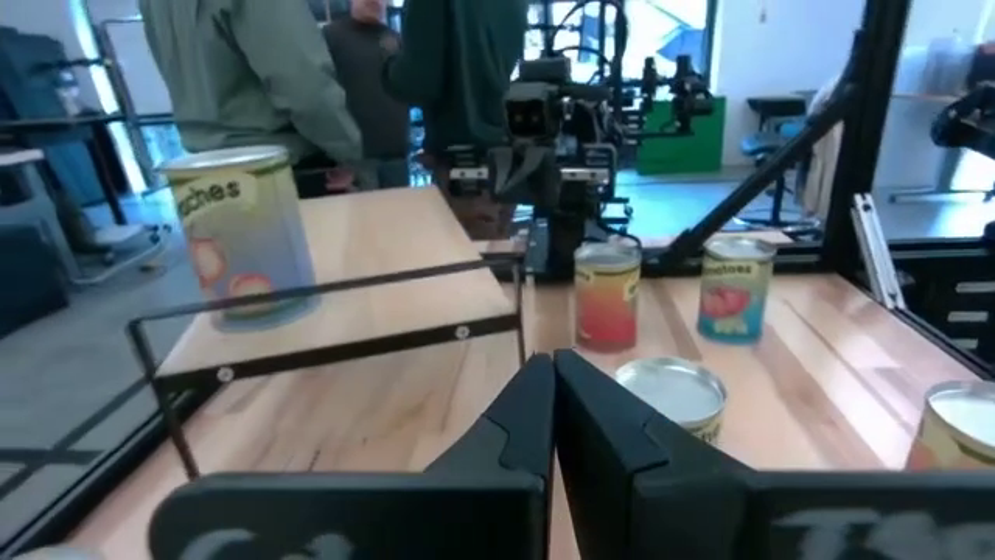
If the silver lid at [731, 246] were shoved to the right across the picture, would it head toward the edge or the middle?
the edge
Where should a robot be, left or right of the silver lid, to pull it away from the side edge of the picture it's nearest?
left
